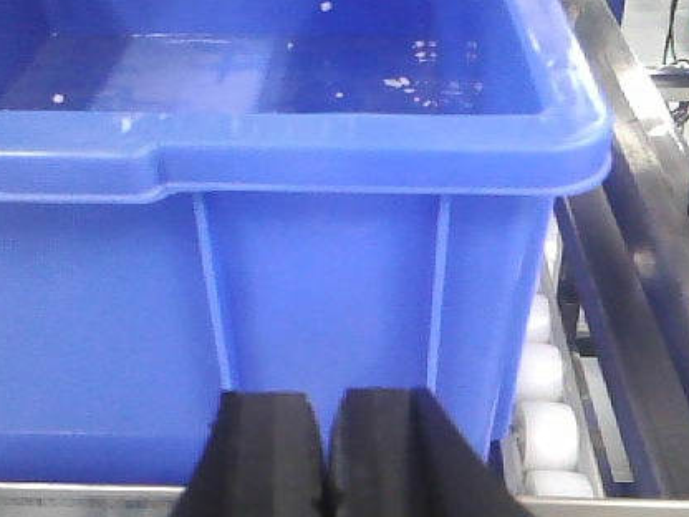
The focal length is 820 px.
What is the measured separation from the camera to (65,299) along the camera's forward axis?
0.256m

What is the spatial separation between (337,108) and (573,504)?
0.343 m

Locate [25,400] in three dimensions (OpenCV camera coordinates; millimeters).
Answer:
(-112, 50, 289)

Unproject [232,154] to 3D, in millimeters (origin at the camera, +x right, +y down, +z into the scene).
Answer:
(-28, -27, 208)

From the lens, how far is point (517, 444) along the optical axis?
1.167 feet

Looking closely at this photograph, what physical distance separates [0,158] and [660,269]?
1.059 feet

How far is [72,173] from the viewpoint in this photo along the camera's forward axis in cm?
20.6

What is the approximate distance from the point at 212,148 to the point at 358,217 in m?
0.048

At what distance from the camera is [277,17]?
664 mm

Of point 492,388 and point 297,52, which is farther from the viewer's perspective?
point 297,52

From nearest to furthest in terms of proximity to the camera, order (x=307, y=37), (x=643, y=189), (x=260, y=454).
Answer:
1. (x=260, y=454)
2. (x=643, y=189)
3. (x=307, y=37)

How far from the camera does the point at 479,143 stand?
0.206m

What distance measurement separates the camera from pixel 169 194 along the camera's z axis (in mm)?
226

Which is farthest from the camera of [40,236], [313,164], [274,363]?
[274,363]

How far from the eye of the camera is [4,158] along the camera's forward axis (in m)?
0.205

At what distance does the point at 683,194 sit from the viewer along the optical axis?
0.451m

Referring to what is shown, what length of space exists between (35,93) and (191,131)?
43.2 centimetres

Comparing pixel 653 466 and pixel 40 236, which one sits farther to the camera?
pixel 653 466

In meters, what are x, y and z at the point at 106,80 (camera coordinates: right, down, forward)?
(-0.178, -0.134, 0.608)

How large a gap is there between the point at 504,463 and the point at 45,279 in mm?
197

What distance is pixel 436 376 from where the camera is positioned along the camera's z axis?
274mm

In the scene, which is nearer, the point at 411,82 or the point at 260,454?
the point at 260,454
